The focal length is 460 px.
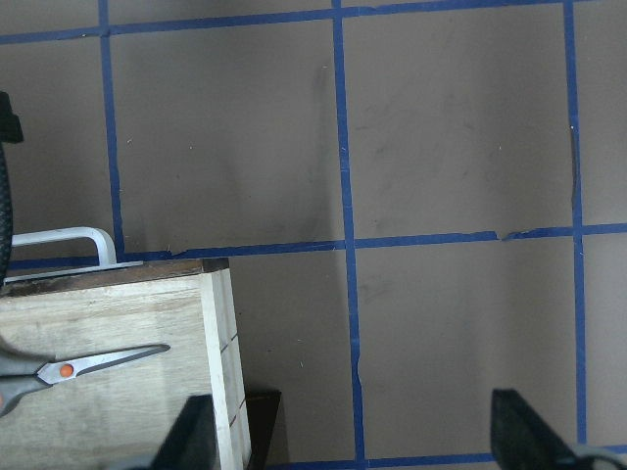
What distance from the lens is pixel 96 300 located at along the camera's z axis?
370mm

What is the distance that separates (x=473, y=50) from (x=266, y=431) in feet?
1.401

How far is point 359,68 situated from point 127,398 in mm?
381

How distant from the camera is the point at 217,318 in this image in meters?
0.325

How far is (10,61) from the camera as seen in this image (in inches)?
19.00

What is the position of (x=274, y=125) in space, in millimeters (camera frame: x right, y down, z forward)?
(-43, -116, 481)

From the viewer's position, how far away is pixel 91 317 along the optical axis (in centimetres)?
37.1

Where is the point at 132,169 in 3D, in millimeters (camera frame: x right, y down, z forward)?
(-195, -70, 487)

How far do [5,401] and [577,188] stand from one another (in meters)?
0.568

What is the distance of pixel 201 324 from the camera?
369 mm

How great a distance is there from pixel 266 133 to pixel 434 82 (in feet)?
0.600

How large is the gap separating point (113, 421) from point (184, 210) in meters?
0.216

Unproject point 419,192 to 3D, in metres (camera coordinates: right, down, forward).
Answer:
(0.110, -0.045, 0.482)

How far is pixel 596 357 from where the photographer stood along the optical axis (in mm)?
487

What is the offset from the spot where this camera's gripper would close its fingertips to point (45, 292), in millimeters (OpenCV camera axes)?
(-193, -19, 145)

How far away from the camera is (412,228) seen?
484 millimetres

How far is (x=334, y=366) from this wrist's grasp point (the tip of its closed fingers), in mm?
344

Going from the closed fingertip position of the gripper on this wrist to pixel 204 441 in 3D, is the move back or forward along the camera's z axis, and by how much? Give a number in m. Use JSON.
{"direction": "back", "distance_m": 0.028}

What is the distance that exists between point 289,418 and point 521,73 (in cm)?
44.2

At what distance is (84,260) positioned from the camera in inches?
19.40

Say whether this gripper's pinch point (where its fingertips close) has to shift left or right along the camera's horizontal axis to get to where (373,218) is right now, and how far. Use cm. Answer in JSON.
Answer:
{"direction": "right", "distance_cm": 5.0}

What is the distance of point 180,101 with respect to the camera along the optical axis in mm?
482
